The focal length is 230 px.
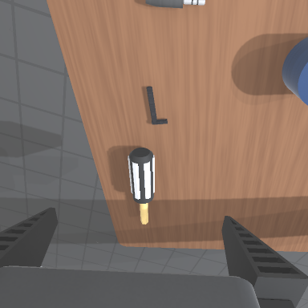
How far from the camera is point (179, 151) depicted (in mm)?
220

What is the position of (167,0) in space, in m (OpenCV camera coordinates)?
(0.009, -0.098, 0.147)

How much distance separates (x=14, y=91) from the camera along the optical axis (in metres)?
0.206

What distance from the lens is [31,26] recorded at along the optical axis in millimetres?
174

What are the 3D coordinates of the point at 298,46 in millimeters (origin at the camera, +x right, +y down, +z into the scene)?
(99, -74, 154)

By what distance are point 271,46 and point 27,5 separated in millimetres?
175

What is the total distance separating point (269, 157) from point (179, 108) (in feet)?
0.322

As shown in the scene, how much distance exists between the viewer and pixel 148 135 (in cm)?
21.4

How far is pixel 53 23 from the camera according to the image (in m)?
0.171

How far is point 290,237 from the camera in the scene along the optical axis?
0.271 metres

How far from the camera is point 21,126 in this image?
8.87 inches

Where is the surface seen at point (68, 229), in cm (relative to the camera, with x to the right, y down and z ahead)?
(-11.2, 10.0, 31.1)

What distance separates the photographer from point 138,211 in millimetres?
275

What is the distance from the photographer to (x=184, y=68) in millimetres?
177
